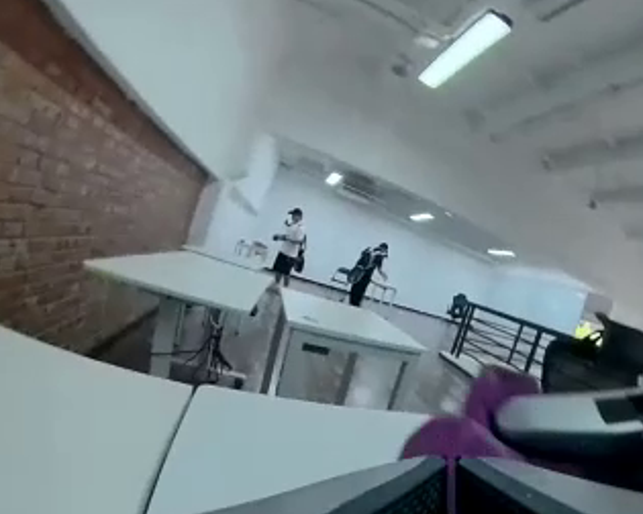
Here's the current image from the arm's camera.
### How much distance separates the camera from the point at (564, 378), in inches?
Estimated at 25.1 in.

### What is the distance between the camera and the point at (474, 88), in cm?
Maybe 315.7 cm.

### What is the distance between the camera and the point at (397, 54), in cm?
I'd estimate 279.4 cm.

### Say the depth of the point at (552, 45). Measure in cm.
200.7 cm, roughly.

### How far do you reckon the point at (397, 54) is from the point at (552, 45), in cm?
Somewhere around 143.7 cm.

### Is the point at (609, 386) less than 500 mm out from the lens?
No

